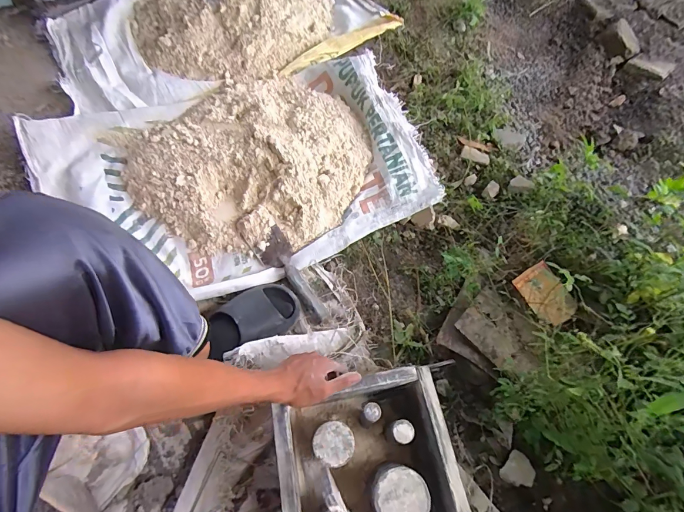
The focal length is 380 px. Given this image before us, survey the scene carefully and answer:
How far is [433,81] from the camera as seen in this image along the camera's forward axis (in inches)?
40.03

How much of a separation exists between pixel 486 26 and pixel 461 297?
855 millimetres

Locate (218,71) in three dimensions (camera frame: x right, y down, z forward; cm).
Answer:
(-31.7, -47.3, 96.7)

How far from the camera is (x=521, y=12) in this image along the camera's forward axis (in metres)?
1.150

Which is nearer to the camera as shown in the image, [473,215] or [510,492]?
[510,492]

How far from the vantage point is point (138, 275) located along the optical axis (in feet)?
1.155

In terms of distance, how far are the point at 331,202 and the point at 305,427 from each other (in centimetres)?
45.1

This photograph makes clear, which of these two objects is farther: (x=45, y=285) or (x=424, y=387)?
(x=424, y=387)

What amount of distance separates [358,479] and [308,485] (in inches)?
3.04

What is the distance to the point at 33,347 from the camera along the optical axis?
0.822 feet

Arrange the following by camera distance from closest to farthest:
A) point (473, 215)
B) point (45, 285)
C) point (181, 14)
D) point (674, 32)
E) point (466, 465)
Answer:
point (45, 285)
point (466, 465)
point (473, 215)
point (181, 14)
point (674, 32)

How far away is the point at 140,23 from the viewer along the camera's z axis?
99.6cm

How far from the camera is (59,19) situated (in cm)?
94.6

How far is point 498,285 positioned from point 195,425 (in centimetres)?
62.3

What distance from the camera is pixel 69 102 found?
2.905 feet

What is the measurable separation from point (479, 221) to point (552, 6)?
0.826 metres

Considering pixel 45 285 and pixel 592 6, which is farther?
pixel 592 6

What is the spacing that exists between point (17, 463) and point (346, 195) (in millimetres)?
670

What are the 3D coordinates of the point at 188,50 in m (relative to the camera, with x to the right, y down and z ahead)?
(-0.389, -0.520, 0.955)

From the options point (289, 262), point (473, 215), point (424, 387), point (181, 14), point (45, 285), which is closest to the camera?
point (45, 285)

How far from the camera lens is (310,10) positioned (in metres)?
1.051

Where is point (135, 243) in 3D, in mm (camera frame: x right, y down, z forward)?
(-188, -11, 343)

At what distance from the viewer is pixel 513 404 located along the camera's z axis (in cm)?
62.0
